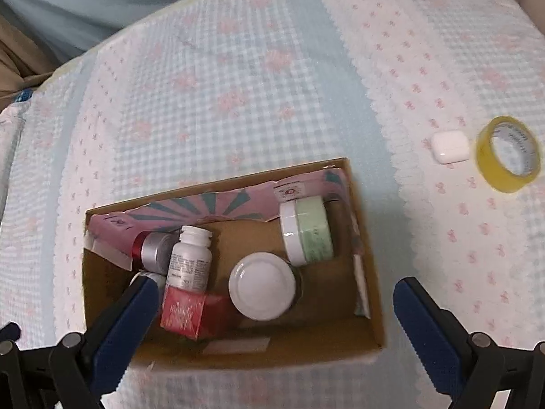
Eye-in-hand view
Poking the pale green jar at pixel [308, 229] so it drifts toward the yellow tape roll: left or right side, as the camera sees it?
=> left
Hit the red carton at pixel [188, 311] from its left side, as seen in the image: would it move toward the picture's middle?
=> yes
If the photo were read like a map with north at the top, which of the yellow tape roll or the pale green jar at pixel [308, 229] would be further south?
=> the pale green jar
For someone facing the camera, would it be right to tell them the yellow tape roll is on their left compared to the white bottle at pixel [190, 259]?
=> yes
